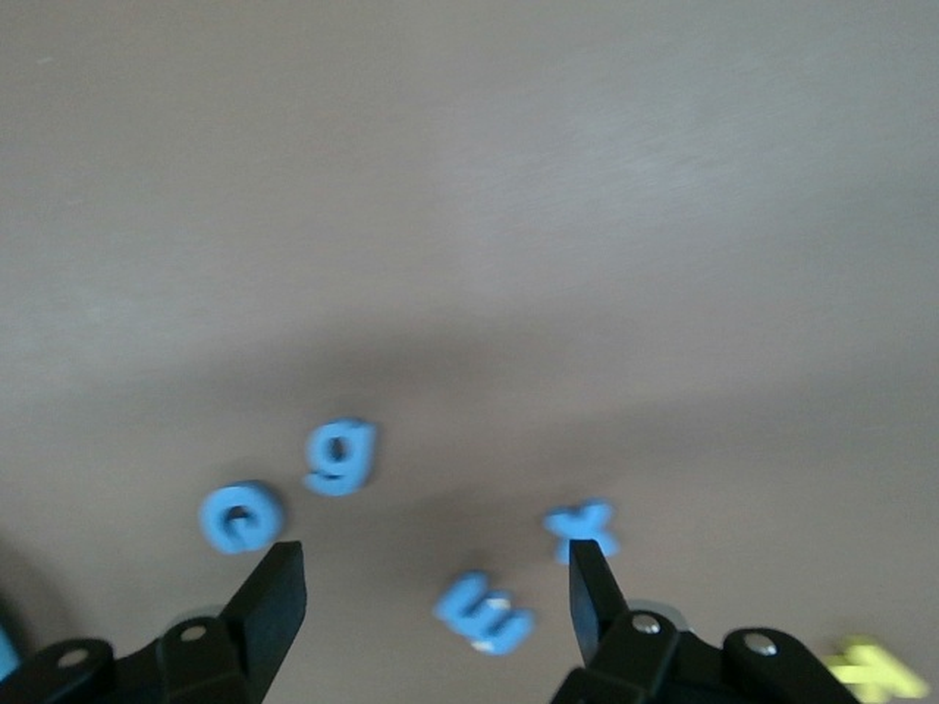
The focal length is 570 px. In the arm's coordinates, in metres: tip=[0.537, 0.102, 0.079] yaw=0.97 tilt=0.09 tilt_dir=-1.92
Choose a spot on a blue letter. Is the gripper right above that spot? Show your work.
Blue letter: at (484, 612)
Where the gripper would land: (462, 465)
Gap right in the image ~ 0.009 m
Gap up in the image ~ -0.065 m
Image right, in the arm's axes = (cos(yaw), sin(yaw)) = (cos(0.97), sin(0.97)) = (0.565, 0.825)
Image up, in the arm's axes = (-sin(yaw), cos(yaw)) = (-0.825, 0.565)
Move = gap right * image right + gap up * image up = 0.009 * (0.565, 0.825) + (-0.065) * (-0.825, 0.565) = (0.059, -0.029) m
New position = tip + move = (0.537, 0.102) + (0.059, -0.029) = (0.596, 0.073) m
Distance to move = sqrt(0.059**2 + (-0.029)**2) = 0.066 m
Lined up (within 0.02 m)? 0.066 >= 0.02, so no
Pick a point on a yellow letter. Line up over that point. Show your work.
Yellow letter: at (870, 669)
Where the gripper would land: (462, 465)
Gap right in the image ~ 0.178 m
Gap up in the image ~ -0.089 m
Image right, in the arm's axes = (cos(yaw), sin(yaw)) = (cos(0.97), sin(0.97)) = (0.565, 0.825)
Image up, in the arm's axes = (-sin(yaw), cos(yaw)) = (-0.825, 0.565)
Move = gap right * image right + gap up * image up = 0.178 * (0.565, 0.825) + (-0.089) * (-0.825, 0.565) = (0.174, 0.097) m
New position = tip + move = (0.537, 0.102) + (0.174, 0.097) = (0.711, 0.199) m
Distance to move = sqrt(0.174**2 + 0.097**2) = 0.199 m
Lined up already (within 0.02 m)? 0.199 >= 0.02, so no
